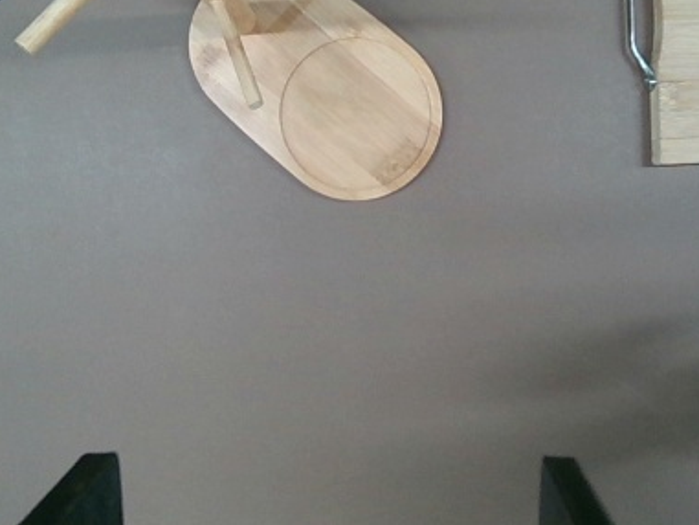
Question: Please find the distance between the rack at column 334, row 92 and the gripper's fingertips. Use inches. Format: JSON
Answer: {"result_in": 17.1}

